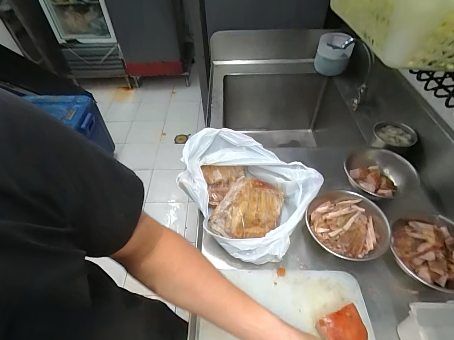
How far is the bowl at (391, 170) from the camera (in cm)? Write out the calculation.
Edge pixels: (345, 173), (418, 173)
Actual size ≈ 20.8 cm
Size in the image = 418 - 345 = 73 px
Focal length ≈ 250 px
Distance = focal length × actual size / size in the image = 250 × 20.8 / 73 = 71.2 cm
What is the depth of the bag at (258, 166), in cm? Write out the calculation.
Edge pixels: (181, 157), (302, 217)
Actual size ≈ 35.5 cm
Size in the image = √((302 - 181)² + (217 - 157)²) = 135 px
Distance = focal length × actual size / size in the image = 250 × 35.5 / 135 = 65.7 cm
